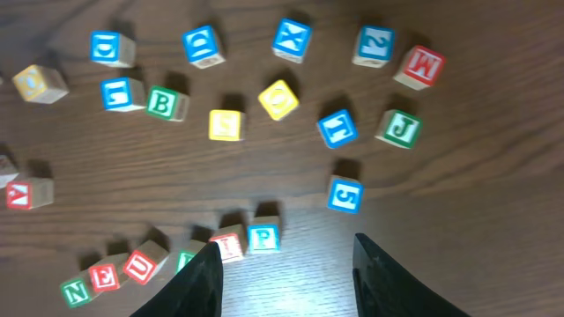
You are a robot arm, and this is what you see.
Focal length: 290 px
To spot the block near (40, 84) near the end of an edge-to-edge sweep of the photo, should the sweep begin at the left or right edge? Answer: Right.
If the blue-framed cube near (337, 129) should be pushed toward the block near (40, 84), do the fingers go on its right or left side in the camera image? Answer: Right.
